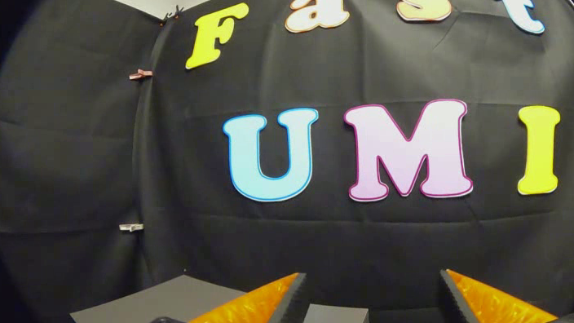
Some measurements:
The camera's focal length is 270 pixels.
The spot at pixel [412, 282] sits 0.695 m from the camera.
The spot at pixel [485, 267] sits 0.603 m from the camera.
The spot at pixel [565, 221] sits 0.491 m from the camera.
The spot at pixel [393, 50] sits 0.760 m from the camera.
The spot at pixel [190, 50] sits 1.070 m from the camera.
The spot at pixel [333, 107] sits 0.820 m from the camera.
